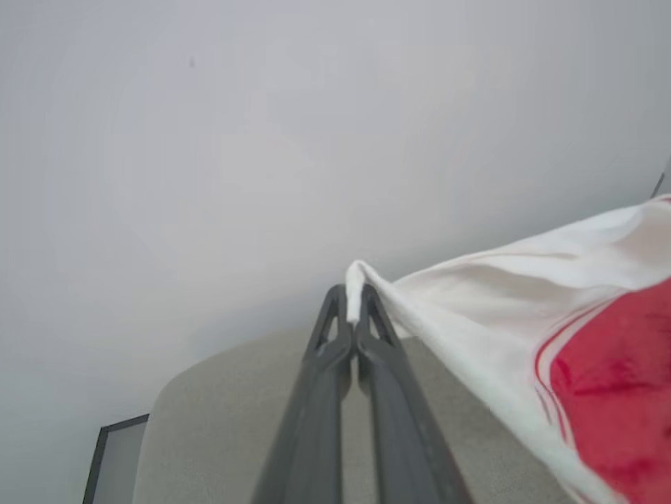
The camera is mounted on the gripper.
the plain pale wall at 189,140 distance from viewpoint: 16.3 inches
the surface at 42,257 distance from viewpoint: 18.8 inches
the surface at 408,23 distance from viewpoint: 14.5 inches
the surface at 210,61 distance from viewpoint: 14.3 inches
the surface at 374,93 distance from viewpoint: 16.1 inches
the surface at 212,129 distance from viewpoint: 16.2 inches
